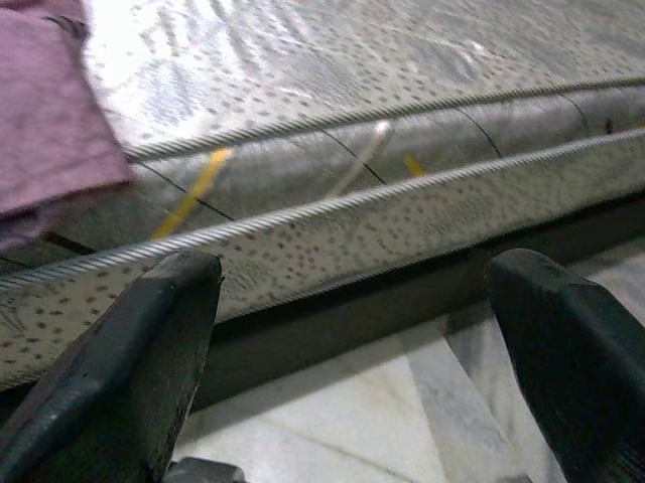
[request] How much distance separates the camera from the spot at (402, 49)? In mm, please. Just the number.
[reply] 454
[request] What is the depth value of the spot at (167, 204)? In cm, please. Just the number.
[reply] 30.1
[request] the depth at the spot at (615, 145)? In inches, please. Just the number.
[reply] 20.3
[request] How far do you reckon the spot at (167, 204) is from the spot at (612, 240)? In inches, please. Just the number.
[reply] 35.3
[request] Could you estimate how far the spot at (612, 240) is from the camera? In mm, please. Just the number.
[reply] 847
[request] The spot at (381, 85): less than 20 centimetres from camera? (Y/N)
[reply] N
